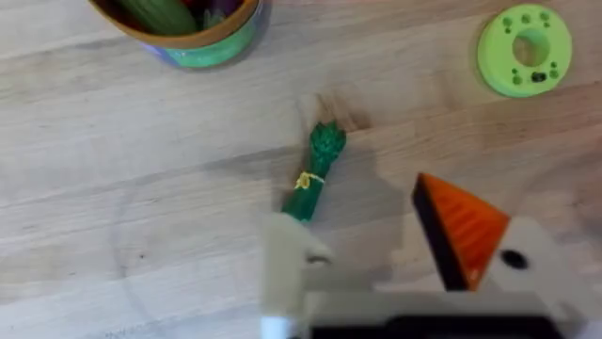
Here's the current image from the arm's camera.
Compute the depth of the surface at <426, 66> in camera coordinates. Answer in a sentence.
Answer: It's 34.9 cm away.
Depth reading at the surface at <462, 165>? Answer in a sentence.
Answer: The depth is 35.0 cm.
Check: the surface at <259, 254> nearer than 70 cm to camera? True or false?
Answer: true
